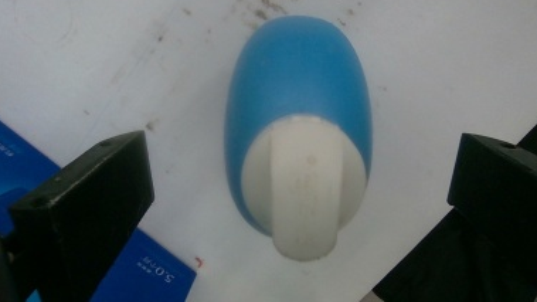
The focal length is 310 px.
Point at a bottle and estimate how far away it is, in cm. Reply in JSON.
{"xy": [299, 118], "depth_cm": 8.2}
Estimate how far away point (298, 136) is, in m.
0.077
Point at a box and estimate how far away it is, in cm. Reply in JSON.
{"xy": [149, 277], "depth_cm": 25.1}
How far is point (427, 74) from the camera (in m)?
0.257
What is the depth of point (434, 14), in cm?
24.8
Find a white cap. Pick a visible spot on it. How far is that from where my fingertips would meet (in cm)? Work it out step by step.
Where the fingertips would meet: at (295, 152), depth: about 11.4 cm
White cap: at (303, 169), depth: about 7.3 cm
Forward = object depth - fingertip depth = 7.3 - 11.4 = -4.1 cm
Right of the fingertips: about -0.1 cm
Down from the fingertips: about 0.1 cm
Distance = sqrt(forward^2 + right^2 + down^2) = sqrt((-4.1)^2 + (-0.1)^2 + 0.1^2) = 4.1 cm
